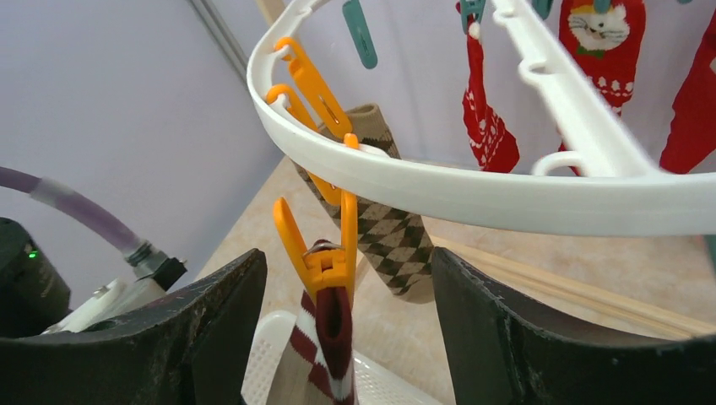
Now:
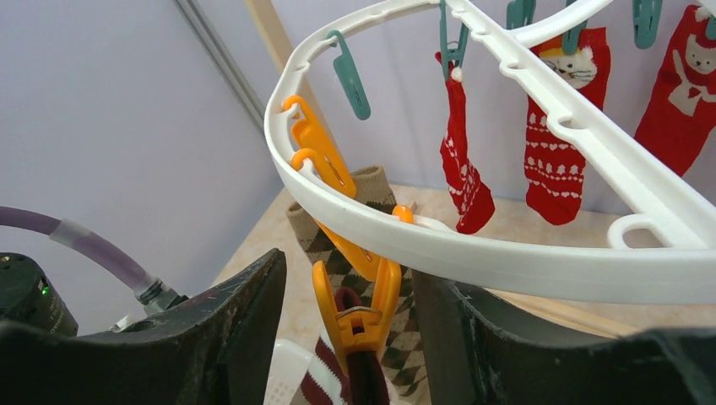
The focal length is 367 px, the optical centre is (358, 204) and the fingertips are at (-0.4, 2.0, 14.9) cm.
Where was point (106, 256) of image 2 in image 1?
[92, 216]
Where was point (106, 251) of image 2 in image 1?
[91, 211]
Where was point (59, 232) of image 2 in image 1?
[39, 190]
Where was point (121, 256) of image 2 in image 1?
[107, 217]
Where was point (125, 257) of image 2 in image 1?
[112, 219]
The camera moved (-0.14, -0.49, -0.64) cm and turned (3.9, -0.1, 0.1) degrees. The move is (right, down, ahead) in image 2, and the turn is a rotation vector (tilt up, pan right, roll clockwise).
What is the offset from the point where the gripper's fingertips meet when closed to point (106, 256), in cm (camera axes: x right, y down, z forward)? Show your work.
Same point in image 1: (92, 216)
Lens distortion: small
Corrected for the turn = (92, 216) rotated by (-3.9, 0.1, -0.1) degrees = (92, 242)
Shift in x = 92 - 106 = -14 px
Pixels from centre = 92 - 358 = -266 px
Depth = (focal length * move right - pixels from centre * move ahead) / shift = (367 * (-0.14) - (-266) * (-0.64)) / (-14) = (-51.38 - 170.24) / (-14) = -221.62 / (-14) = 15.8 cm
Right of the camera ≈ -11.0 cm
Down from the camera ≈ 2.2 cm
From the fingertips = (right, down, depth) - fingertips = (-11.0, 2.2, 15.8) - (-0.4, 2.0, 14.9) = (-10.6, 0.2, 0.9) cm
Between the fingers? no
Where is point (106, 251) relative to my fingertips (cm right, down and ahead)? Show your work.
Same point in image 1: (91, 211)
Lens distortion: small
Corrected for the turn = (91, 211) rotated by (-3.9, 0.1, -0.1) degrees = (91, 237)
Shift in x = 91 - 106 = -15 px
Pixels from centre = 91 - 358 = -267 px
Depth = (focal length * move right - pixels from centre * move ahead) / shift = (367 * (-0.14) - (-267) * (-0.64)) / (-15) = (-51.38 - 170.88) / (-15) = -222.26 / (-15) = 14.8 cm
Right of the camera = (x - centre x) * depth / focal length = (106 - 358) * 14.8 / 367 = -10.2 cm
Down from the camera = (y - centre y) * depth / focal length = (251 - 204) * 14.8 / 367 = 1.9 cm
From the fingertips = (right, down, depth) - fingertips = (-10.2, 1.9, 14.8) - (-0.4, 2.0, 14.9) = (-9.8, -0.1, -0.1) cm
Between the fingers? no
